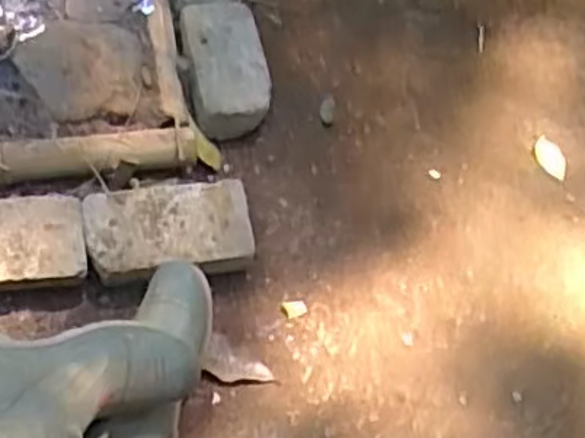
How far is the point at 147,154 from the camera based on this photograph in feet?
3.678

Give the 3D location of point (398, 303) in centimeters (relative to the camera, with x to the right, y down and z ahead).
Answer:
(13.7, 11.3, 117.5)

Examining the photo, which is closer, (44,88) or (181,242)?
(181,242)

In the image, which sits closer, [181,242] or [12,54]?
[181,242]

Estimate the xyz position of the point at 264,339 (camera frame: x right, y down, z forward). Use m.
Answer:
(-0.038, 0.155, 1.099)

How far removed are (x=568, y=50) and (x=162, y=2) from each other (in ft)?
2.246

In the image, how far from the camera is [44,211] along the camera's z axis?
3.401 ft

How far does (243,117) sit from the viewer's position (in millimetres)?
1198

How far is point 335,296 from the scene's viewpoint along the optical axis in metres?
1.162

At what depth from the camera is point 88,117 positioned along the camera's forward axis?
3.717 ft

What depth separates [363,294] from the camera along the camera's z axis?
117.3 cm

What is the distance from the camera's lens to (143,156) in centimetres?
112.2

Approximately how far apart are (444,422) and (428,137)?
1.419 ft

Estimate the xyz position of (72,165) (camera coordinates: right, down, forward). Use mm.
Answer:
(-294, -72, 1112)

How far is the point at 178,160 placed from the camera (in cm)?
113.4

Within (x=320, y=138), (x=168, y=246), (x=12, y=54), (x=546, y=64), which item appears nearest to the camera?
(x=168, y=246)

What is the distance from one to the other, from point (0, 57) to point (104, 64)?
0.150m

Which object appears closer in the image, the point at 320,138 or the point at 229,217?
the point at 229,217

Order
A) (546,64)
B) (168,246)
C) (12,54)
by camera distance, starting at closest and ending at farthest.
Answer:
(168,246) < (12,54) < (546,64)

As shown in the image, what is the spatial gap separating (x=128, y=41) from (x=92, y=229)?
34.1 centimetres

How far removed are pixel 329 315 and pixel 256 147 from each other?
0.902ft

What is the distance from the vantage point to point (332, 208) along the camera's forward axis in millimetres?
1220

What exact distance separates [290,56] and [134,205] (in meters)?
0.451
